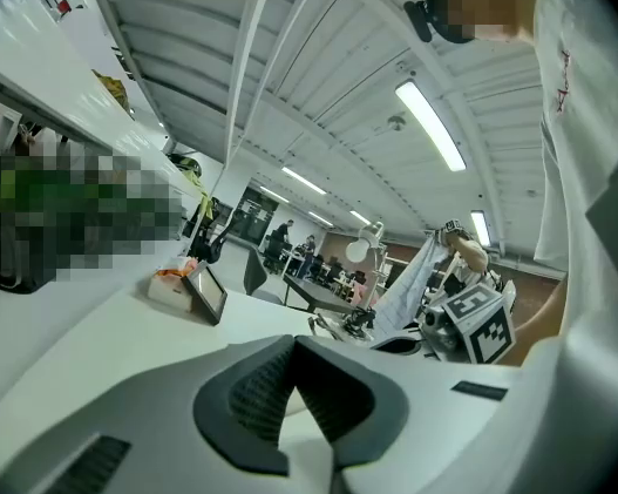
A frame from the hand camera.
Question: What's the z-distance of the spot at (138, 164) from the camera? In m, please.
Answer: I'd say 0.217 meters.

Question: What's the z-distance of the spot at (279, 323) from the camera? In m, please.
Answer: I'd say 0.464 meters.

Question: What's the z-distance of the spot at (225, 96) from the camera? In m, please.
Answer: I'd say 0.584 meters.

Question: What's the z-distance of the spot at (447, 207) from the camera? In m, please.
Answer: I'd say 3.050 meters.

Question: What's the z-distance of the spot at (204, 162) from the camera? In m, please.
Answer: I'd say 3.903 meters.

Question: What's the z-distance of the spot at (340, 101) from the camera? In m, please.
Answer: I'd say 1.898 meters.

